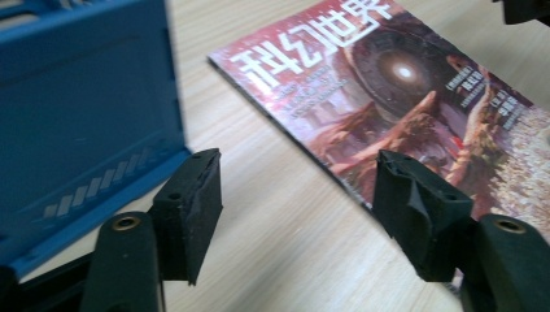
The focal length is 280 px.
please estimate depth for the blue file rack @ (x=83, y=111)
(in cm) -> 10.2
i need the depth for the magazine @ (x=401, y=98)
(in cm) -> 22.3
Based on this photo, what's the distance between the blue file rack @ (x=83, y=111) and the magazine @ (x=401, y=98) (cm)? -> 21.1
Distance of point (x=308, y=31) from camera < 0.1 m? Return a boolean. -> false
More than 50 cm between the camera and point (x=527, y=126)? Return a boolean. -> false
